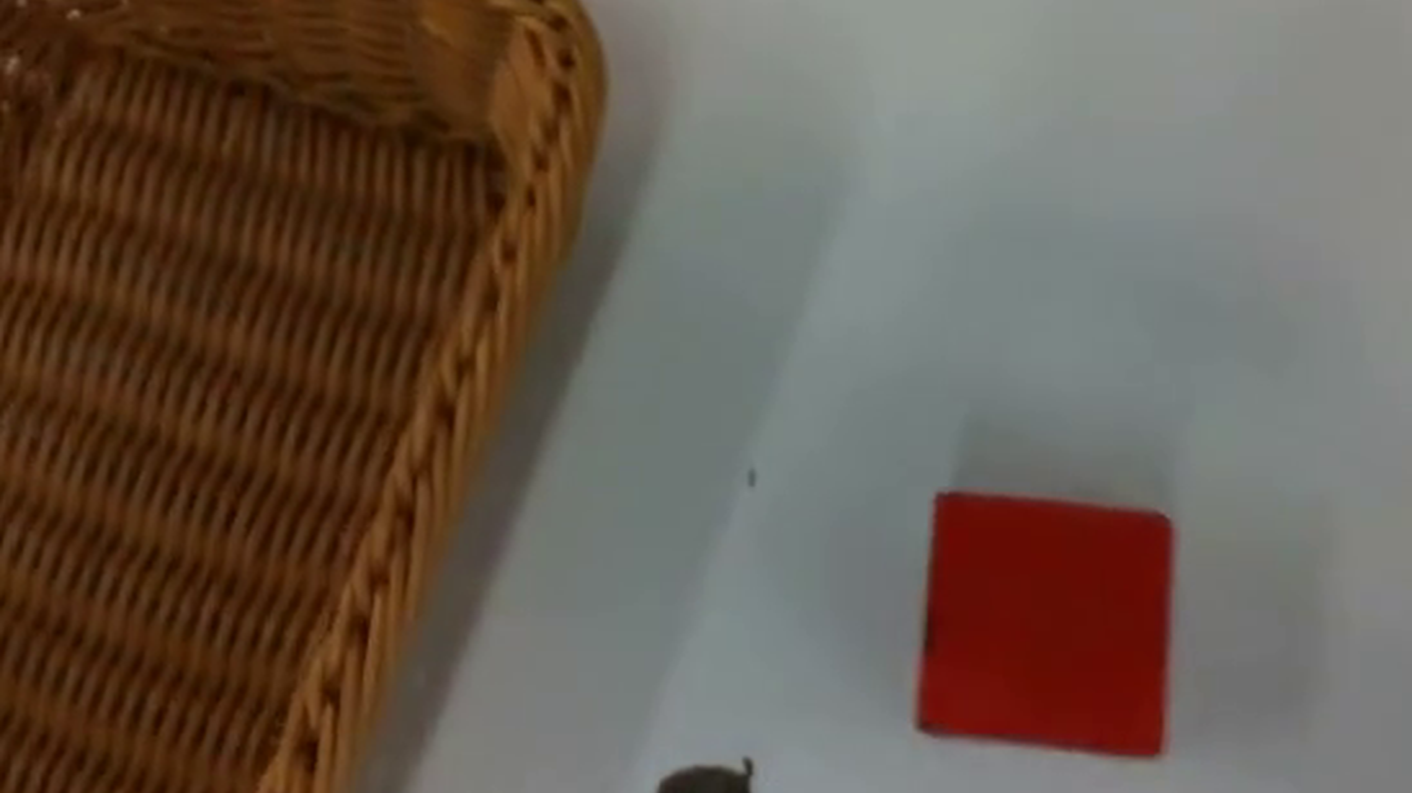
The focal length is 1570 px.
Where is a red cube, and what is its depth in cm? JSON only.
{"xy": [1049, 621], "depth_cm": 31.1}
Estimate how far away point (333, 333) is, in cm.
38.3
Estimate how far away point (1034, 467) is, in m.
0.371
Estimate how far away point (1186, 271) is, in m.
0.378
